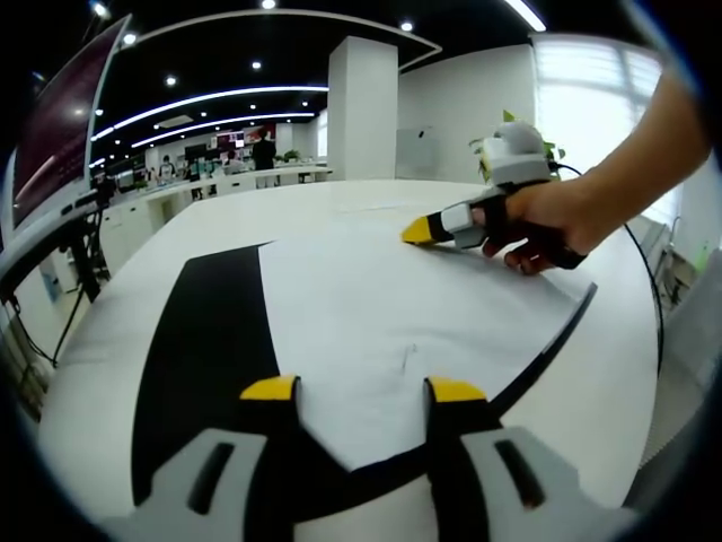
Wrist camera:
How far is the broad white column located at (361, 107) from where the picture was taken? Tell me briefly.
=> 237.4 centimetres, roughly.
What's the depth to the spot at pixel (447, 395)? Answer in a sentence.
=> It's 8.6 centimetres away.
At what distance from the camera does the spot at pixel (231, 87) appear? Tell me briefly.
=> Maybe 315.4 centimetres.
Distance of the spot at pixel (327, 339) from the lens? Tell me briefly.
=> 15.2 centimetres from the camera.
dist the broad white column located at (361, 107) to the spot at pixel (389, 418)? Tell me briefly.
=> About 304.6 centimetres, straight-line.
How far off is the spot at pixel (410, 157) from whoever took this picture? Tell me briefly.
=> Roughly 331.7 centimetres.
